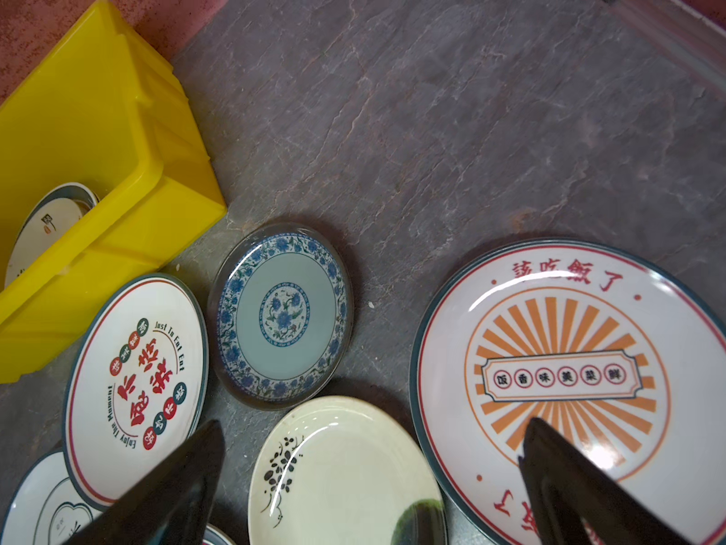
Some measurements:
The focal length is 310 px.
Relative to the camera, is the point at (610, 55) farther off than the point at (202, 157)?
Nope
Which is the closer of the two, the point at (259, 335) or the point at (76, 96)? Tell me briefly.
Going with the point at (259, 335).
Where along the depth axis is the point at (169, 95), counting from the camera? Tell me briefly.
13.0 inches.
Which is closest to the camera between the point at (294, 35) and the point at (443, 380)? Tell me briefly.
Closer: the point at (443, 380)
How far is it from the point at (76, 96) over to the point at (169, 95)? Tell me briefly.
roughly 5.5 inches
